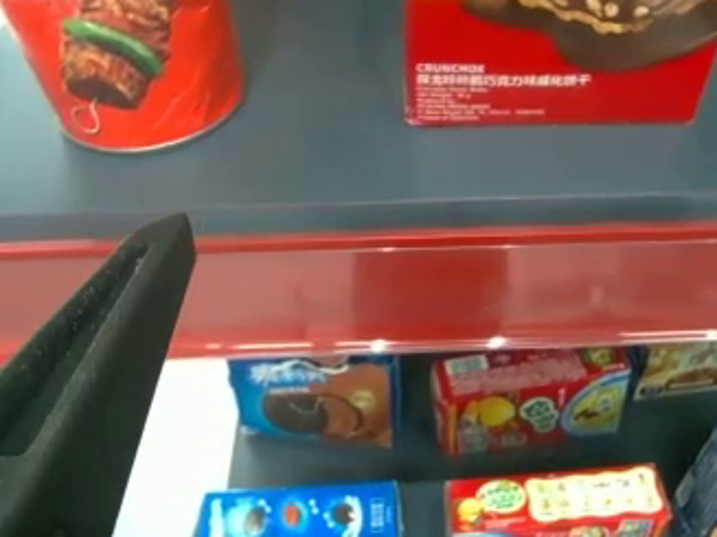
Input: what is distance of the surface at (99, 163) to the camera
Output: Approx. 9.4 inches.
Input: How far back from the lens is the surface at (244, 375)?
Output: Approx. 21.2 inches.
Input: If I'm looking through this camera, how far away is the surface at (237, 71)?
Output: Approx. 9.9 inches.
